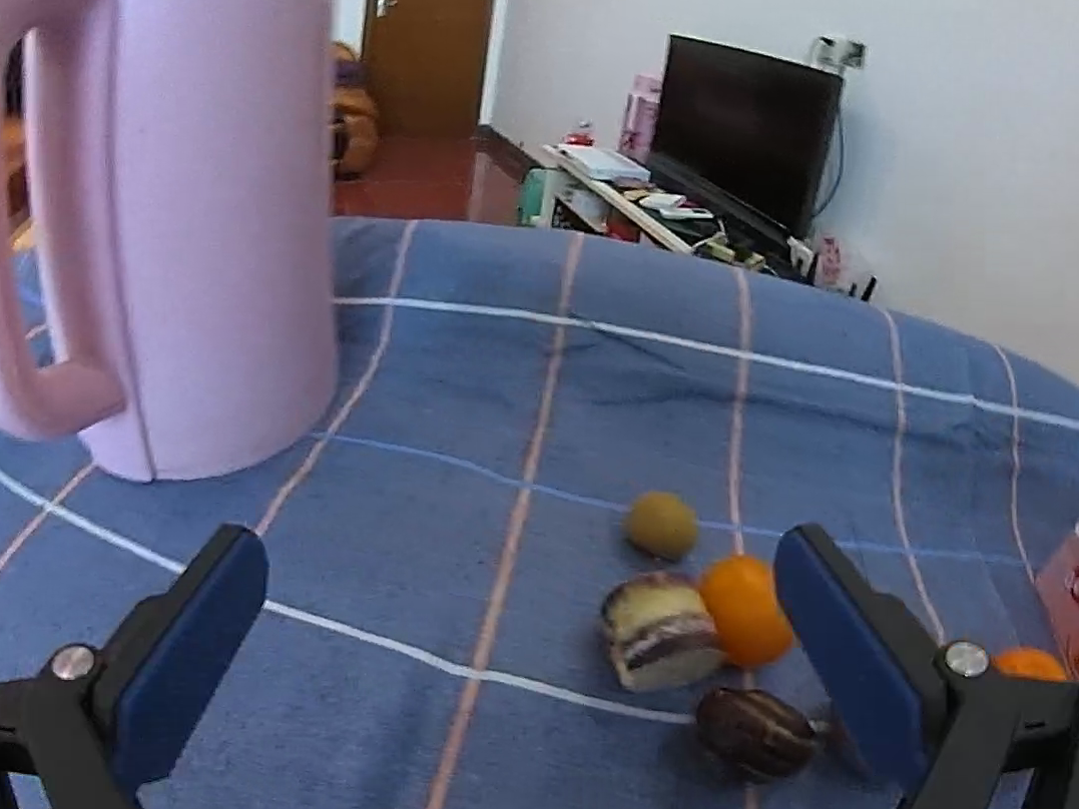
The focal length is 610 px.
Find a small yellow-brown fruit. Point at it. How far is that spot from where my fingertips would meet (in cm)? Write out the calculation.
Where the fingertips would meet: pixel (517, 515), depth: about 13.1 cm
Small yellow-brown fruit: pixel (661, 522), depth: about 21.4 cm
Ahead = object depth - fingertip depth = 21.4 - 13.1 = 8.3 cm
Right of the fingertips: about 5.2 cm
Down from the fingertips: about 2.6 cm
Distance = sqrt(ahead^2 + right^2 + down^2) = sqrt(8.3^2 + 5.2^2 + 2.6^2) = 10.1 cm
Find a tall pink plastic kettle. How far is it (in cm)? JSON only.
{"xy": [176, 65], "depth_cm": 14.7}
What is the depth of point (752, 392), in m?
0.28
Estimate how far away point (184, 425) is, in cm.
20.7
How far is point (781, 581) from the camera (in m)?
0.10
